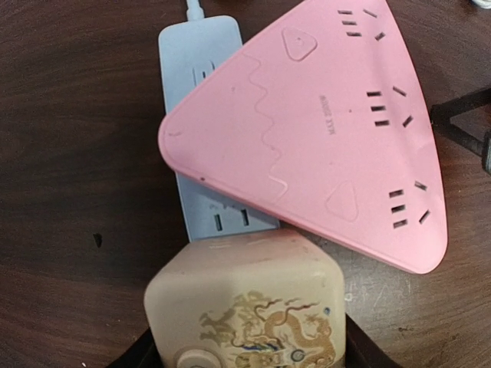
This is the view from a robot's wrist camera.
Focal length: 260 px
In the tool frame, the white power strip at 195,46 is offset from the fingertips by 3 centimetres left, 11 centimetres up and 7 centimetres forward.
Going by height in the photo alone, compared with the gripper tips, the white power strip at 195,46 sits higher.
